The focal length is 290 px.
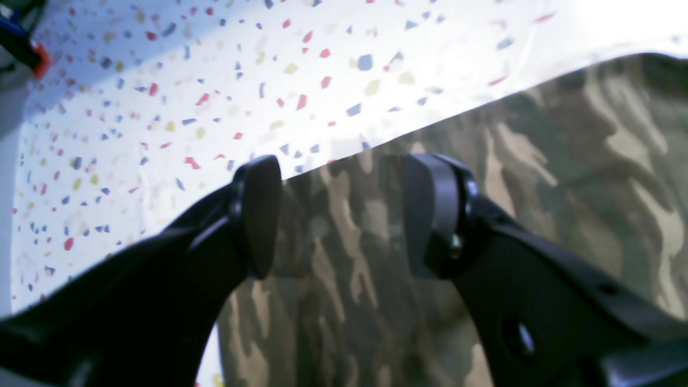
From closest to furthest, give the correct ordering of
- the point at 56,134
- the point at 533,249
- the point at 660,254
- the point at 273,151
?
the point at 533,249, the point at 660,254, the point at 273,151, the point at 56,134

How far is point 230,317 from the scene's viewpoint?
0.698 ft

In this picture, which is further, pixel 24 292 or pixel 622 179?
pixel 24 292

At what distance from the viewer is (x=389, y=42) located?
8.07 inches

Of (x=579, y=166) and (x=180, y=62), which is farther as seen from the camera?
(x=180, y=62)

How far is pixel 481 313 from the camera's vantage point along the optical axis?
3.07 inches

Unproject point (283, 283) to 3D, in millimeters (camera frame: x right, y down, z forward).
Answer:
(-46, 60, 202)

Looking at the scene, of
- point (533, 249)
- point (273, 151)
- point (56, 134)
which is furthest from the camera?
point (56, 134)

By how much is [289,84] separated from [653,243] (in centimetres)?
24.1

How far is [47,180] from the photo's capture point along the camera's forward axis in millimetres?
308

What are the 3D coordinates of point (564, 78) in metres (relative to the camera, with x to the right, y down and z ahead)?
(0.122, -0.067, 0.164)

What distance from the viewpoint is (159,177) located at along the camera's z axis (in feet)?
0.844

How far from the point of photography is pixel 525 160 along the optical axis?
164 millimetres

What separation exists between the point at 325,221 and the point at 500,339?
140 mm

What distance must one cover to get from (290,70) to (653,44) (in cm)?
22.4

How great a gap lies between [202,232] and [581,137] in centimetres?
18.6

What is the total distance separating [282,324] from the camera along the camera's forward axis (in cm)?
19.6

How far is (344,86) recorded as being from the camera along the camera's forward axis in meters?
0.211

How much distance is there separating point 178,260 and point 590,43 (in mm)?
223

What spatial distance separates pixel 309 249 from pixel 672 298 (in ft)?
0.625

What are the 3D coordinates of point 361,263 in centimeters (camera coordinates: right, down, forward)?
(0.7, 4.2, 18.6)

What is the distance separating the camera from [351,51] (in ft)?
0.704
